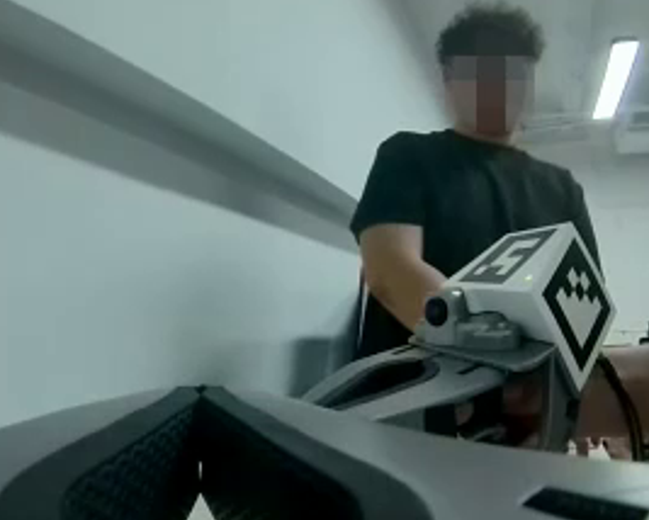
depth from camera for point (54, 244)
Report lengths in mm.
516

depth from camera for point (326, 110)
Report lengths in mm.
1063

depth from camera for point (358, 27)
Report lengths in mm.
1326

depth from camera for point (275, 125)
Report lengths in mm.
830

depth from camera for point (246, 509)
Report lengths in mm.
87

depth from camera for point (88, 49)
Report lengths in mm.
422

